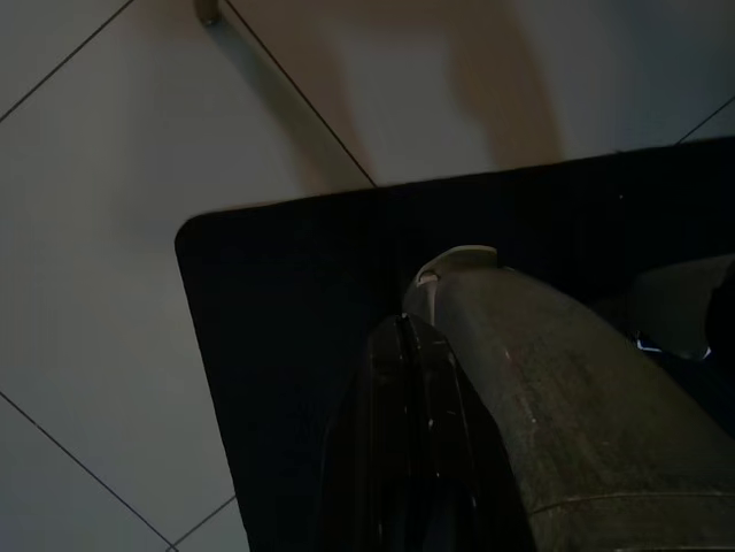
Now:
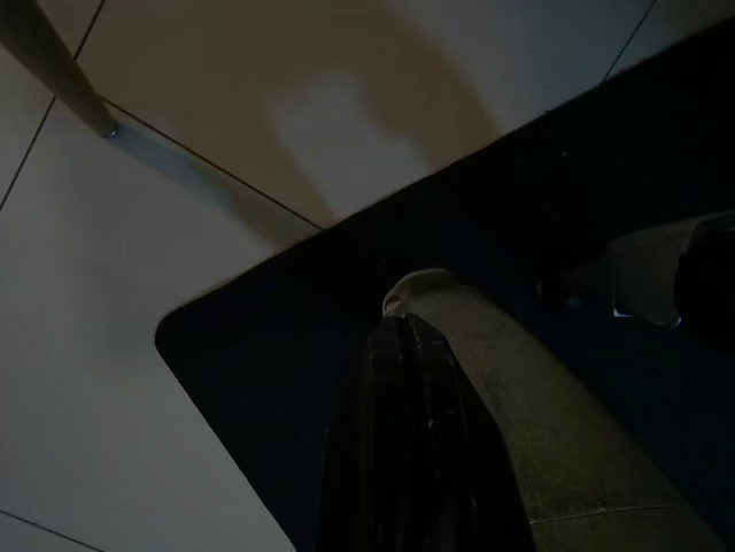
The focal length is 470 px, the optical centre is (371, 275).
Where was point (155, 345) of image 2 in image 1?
[174, 245]
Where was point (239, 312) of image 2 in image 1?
[267, 238]
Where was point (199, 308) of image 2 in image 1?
[229, 221]
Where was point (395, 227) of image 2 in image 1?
[444, 209]
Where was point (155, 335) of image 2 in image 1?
[176, 234]
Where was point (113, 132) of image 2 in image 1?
[211, 20]
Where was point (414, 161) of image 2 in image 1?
[482, 153]
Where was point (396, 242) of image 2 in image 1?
[440, 223]
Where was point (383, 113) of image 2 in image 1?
[470, 97]
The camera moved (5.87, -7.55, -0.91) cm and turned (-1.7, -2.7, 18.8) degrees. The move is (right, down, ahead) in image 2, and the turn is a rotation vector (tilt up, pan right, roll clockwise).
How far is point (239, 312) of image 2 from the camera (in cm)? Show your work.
In image 1: (267, 238)
Lens distortion: small
With the camera's turn undone = (267, 238) rotated by (1.7, 2.7, -18.8) degrees = (281, 256)
Parallax in y = 256 - 312 = -56 px
Pixels from centre = 256 - 275 = -19 px
Depth = (focal length * move down - pixels from centre * move ahead) / parallax = (470 * (-7.55) - (-19) * (-0.91)) / (-56) = (-3548.5 - 17.29) / (-56) = -3565.79 / (-56) = 63.7 cm
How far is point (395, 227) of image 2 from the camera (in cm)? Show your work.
In image 1: (444, 209)
Lens distortion: small
With the camera's turn undone = (444, 209) rotated by (1.7, 2.7, -18.8) degrees = (439, 170)
Parallax in y = 170 - 227 = -57 px
Pixels from centre = 170 - 275 = -105 px
Depth = (focal length * move down - pixels from centre * move ahead) / parallax = (470 * (-7.55) - (-105) * (-0.91)) / (-57) = (-3548.5 - 95.55) / (-57) = -3644.05 / (-57) = 63.9 cm
